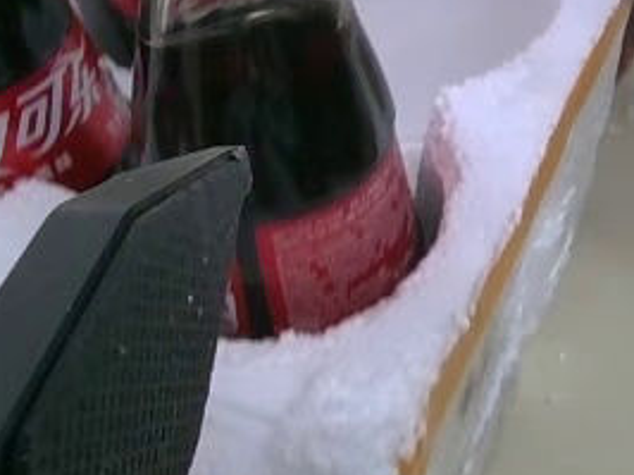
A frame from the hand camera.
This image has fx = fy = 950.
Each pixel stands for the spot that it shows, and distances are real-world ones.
**Question:** How much distance lies between the spot at pixel x=156, y=144 and the spot at pixel x=432, y=244, point to point?
**Answer:** 6.0 cm.

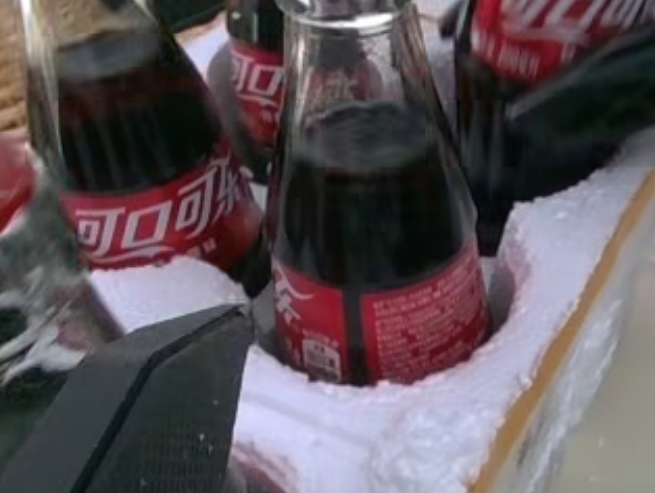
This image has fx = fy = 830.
**Question:** How much distance lies between the spot at pixel x=40, y=186 and the spot at pixel x=478, y=17, point to point?
**Answer:** 15.0 cm.

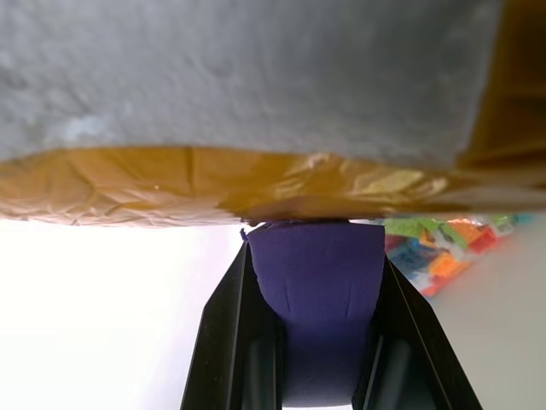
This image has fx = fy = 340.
**Question:** How much distance lies between the spot at pixel x=359, y=376 and the spot at pixel x=53, y=49, point to point?
**Answer:** 7.6 cm.

